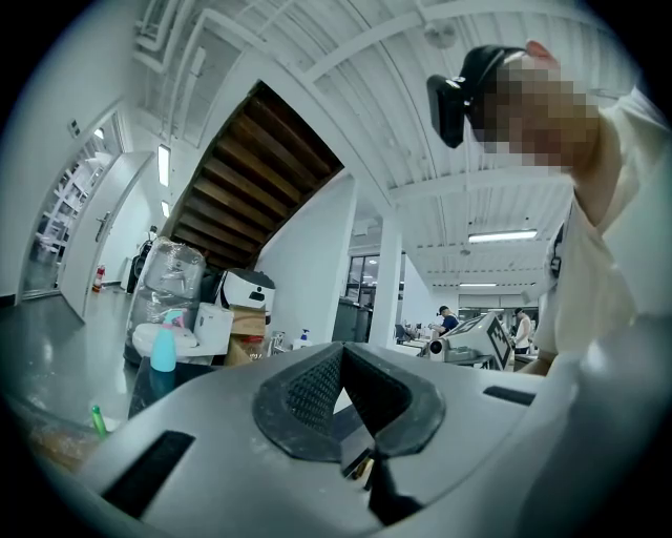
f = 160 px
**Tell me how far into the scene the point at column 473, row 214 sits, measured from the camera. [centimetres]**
roughly 201.1 centimetres

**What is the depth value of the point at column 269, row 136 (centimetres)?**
roughly 127.1 centimetres

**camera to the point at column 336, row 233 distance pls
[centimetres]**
roughly 156.4 centimetres

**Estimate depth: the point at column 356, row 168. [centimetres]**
roughly 156.3 centimetres

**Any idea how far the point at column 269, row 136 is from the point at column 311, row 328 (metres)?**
roughly 1.941 metres

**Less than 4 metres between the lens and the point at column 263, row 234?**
yep

